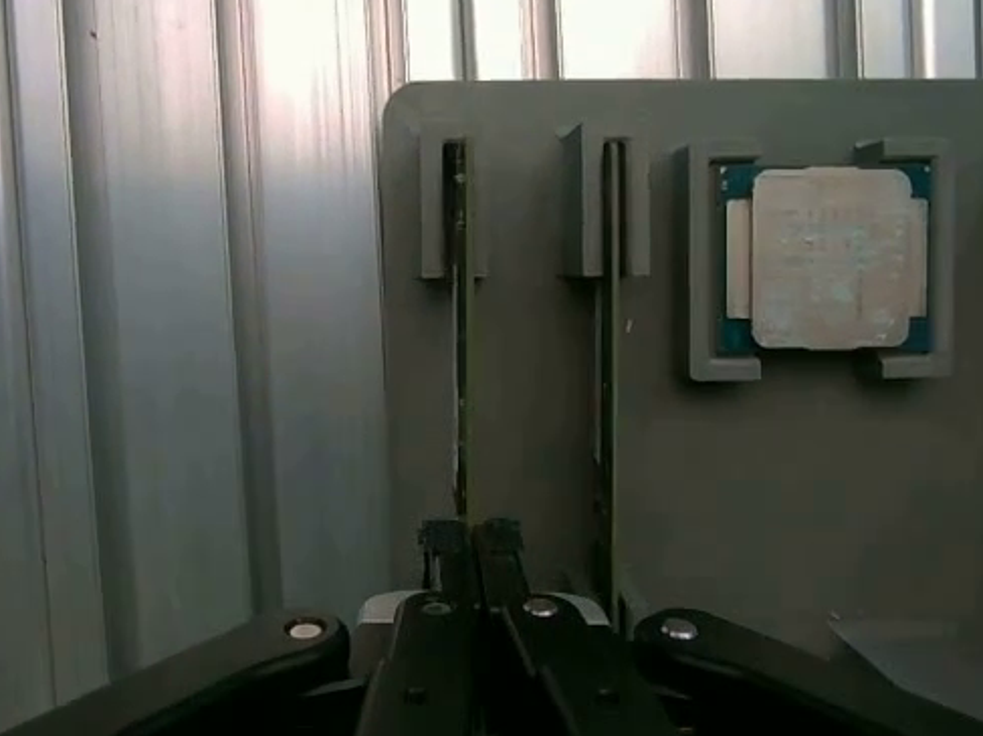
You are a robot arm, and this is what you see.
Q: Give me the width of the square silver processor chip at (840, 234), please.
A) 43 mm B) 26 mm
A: A)
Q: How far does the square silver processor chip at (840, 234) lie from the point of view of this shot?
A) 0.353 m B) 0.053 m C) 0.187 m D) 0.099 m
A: C)
